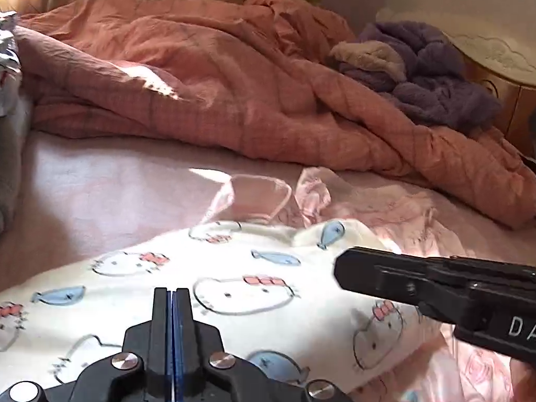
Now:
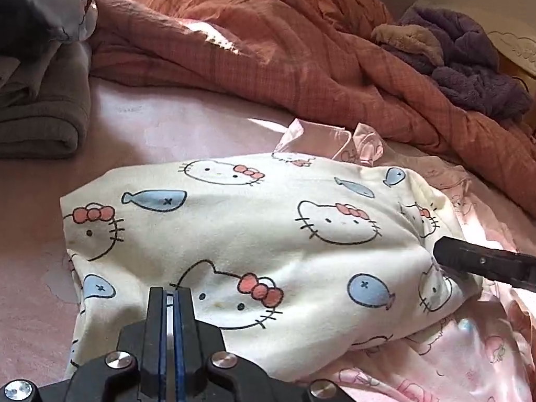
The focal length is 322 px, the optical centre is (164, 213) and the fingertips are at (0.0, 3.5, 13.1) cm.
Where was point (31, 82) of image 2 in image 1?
out of view
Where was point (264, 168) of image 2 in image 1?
[172, 251]
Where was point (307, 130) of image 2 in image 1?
[243, 188]
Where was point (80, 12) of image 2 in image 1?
out of view
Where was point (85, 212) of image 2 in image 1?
[1, 311]
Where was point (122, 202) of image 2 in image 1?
[31, 300]
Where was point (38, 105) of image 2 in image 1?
out of view
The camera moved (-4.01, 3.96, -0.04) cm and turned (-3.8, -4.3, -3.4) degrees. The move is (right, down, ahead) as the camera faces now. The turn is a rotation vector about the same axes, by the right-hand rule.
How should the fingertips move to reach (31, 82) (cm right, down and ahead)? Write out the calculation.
Match in image 1: out of view, so can't triangulate
Depth ≈ 22.2 cm
Right of the camera ≈ -10.5 cm
Down from the camera ≈ -10.3 cm
Offset = (right, down, depth) − fingertips = (-10.5, -10.3, 22.2) − (0.0, 3.5, 13.1) = (-10.5, -13.8, 9.1) cm
Between the fingers? no
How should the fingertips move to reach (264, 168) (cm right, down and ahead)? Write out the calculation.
Match in image 1: (172, 251)
Lens distortion: small
Without the rotation = (172, 251) rotated by (3.8, 4.3, 3.4) degrees = (195, 231)
Disparity in x = 195 − 264 = -69 px
Pixels from centre = 195 − 164 = 31 px
Depth = (focal length × move right − pixels from centre × move ahead) / disparity = (322 × (-4.01) − 31 × (-0.04)) / (-69) = (-1291.22 − (-1.24)) / (-69) = -1289.98 / (-69) = 18.7 cm
Right of the camera ≈ 6.0 cm
Down from the camera ≈ -2.7 cm
Offset = (right, down, depth) − fingertips = (6.0, -2.7, 18.7) − (0.0, 3.5, 13.1) = (6.0, -6.2, 5.6) cm
Between the fingers? no
